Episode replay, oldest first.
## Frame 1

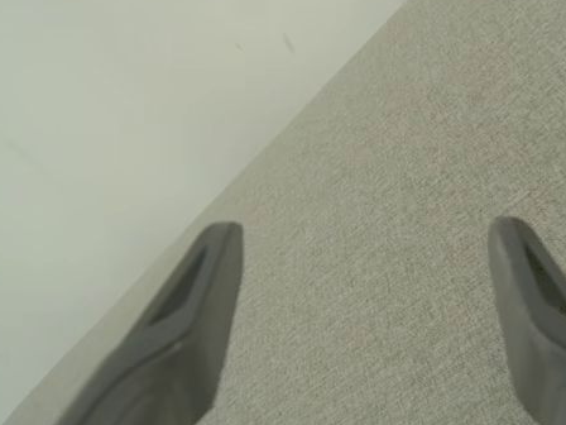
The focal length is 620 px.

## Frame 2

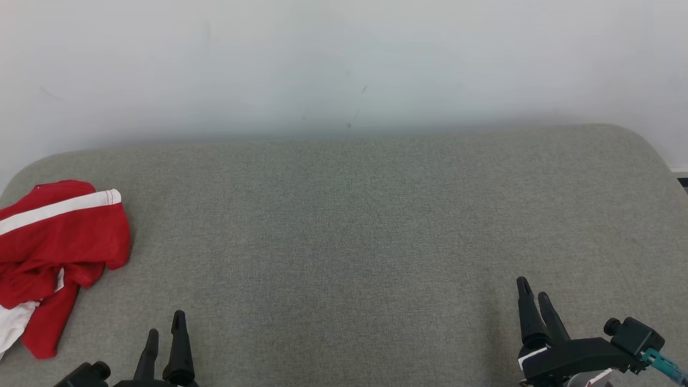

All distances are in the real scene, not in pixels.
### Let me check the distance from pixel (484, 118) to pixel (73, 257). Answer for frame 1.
approximately 64.7 cm

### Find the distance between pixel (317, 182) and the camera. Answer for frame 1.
approximately 34.8 cm

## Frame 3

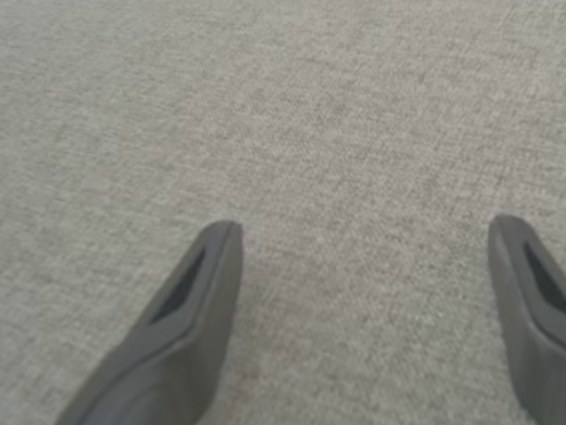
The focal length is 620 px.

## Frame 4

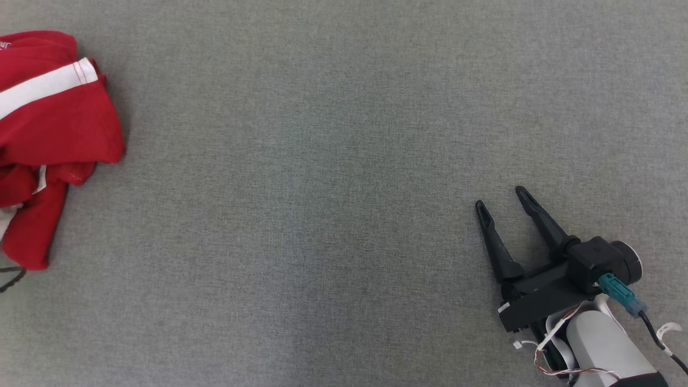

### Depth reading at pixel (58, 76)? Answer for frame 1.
approximately 66.2 cm

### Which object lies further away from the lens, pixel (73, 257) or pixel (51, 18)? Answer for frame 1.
pixel (73, 257)

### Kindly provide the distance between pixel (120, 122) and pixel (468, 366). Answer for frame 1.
approximately 56.5 cm

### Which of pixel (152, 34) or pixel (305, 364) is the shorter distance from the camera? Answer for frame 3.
pixel (305, 364)

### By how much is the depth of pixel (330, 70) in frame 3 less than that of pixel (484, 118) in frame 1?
8.6 cm

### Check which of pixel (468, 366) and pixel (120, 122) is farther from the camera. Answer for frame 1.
pixel (120, 122)

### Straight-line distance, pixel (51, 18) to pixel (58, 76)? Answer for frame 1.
approximately 5.9 cm

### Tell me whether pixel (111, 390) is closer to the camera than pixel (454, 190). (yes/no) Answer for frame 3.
yes

